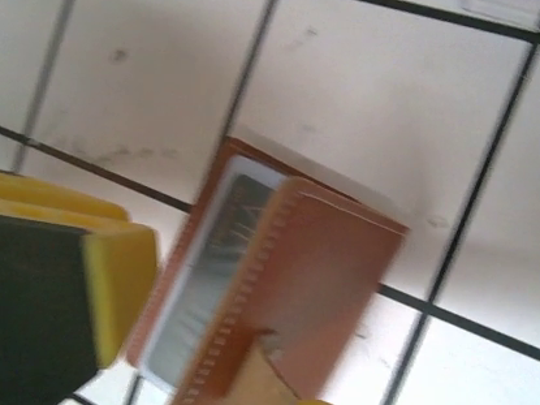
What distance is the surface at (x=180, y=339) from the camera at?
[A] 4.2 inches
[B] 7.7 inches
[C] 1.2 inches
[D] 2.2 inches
[B]
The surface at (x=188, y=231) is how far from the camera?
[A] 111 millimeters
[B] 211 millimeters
[B]
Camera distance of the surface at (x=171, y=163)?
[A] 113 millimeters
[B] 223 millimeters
[B]
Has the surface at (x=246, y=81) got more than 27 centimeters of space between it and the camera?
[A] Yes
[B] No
[B]
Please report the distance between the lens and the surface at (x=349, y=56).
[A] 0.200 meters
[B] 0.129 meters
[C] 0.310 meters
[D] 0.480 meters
[A]
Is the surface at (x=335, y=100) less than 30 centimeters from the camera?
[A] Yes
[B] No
[A]
